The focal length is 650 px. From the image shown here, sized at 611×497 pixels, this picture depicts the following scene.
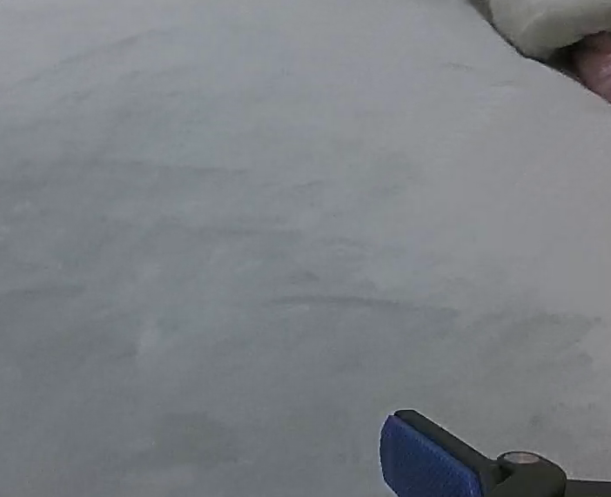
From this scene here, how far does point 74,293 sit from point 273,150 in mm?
182

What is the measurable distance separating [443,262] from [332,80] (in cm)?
25.1

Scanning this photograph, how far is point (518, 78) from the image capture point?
2.151 ft

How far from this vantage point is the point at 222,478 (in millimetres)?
221

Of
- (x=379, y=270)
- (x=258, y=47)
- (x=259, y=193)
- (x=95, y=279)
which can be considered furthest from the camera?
(x=258, y=47)

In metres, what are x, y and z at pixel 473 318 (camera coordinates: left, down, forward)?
(-0.085, 0.034, 0.316)

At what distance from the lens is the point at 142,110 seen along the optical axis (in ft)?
1.476

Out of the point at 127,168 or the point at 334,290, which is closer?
the point at 334,290

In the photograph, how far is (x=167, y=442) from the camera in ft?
0.756

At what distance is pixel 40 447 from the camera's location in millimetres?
220

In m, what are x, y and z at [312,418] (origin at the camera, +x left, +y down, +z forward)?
(-0.004, 0.066, 0.249)

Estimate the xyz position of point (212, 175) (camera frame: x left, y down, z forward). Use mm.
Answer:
(56, -44, 389)

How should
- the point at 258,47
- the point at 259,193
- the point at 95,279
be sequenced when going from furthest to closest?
1. the point at 258,47
2. the point at 259,193
3. the point at 95,279

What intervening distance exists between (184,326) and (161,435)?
0.060 meters

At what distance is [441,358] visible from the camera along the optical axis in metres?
0.289

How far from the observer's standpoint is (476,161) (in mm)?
464

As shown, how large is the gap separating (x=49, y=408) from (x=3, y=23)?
497mm

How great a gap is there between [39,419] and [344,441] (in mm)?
119

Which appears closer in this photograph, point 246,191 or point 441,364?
point 441,364

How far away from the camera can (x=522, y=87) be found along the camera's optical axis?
2.094 ft

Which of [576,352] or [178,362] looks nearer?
[178,362]

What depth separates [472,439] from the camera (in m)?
0.253

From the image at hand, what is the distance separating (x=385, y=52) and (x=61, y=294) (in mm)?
463
